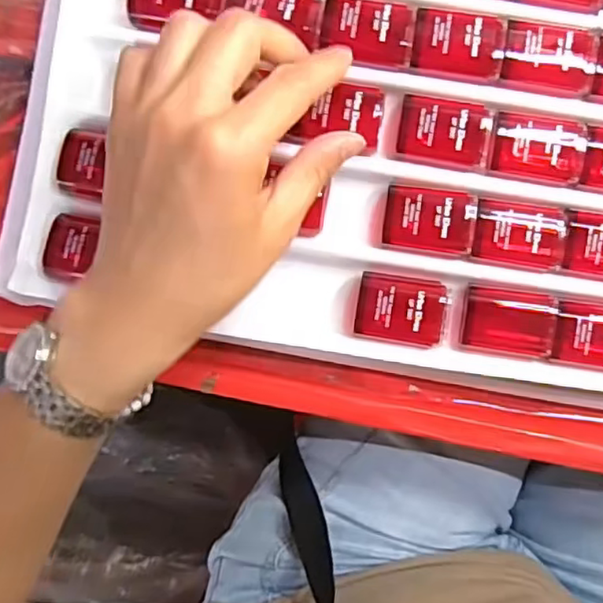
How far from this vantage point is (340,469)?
40.3 centimetres

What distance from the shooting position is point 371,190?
294 millimetres

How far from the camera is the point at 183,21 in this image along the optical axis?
23.2 cm

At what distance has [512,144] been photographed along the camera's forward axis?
270mm

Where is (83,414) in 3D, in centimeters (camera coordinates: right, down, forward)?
(-7.5, 3.9, 24.4)

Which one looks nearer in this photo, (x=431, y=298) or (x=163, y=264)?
(x=163, y=264)

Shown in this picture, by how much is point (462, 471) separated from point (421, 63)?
25.0 centimetres

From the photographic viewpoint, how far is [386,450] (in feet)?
1.280

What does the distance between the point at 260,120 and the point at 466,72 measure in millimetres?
114

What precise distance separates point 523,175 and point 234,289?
14.2 centimetres

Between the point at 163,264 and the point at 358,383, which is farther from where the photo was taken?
the point at 358,383

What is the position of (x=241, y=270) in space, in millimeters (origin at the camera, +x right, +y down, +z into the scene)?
(-20, -13, 239)

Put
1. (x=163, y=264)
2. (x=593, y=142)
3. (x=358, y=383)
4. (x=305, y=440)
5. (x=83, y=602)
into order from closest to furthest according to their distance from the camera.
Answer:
(x=163, y=264) < (x=593, y=142) < (x=358, y=383) < (x=305, y=440) < (x=83, y=602)

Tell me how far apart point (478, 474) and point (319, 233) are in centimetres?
20.7

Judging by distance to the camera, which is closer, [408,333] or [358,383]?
[408,333]

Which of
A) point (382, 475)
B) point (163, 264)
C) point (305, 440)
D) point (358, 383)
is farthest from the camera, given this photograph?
point (305, 440)

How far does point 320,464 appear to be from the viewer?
1.356 feet

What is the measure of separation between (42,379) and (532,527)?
333 mm

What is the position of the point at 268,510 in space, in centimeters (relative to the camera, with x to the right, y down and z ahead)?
(-1.7, 13.3, 42.1)

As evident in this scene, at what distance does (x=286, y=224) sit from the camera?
247mm

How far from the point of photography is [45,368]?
0.798 ft

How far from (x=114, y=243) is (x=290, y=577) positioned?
247 millimetres

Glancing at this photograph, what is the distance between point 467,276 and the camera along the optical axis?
289 mm
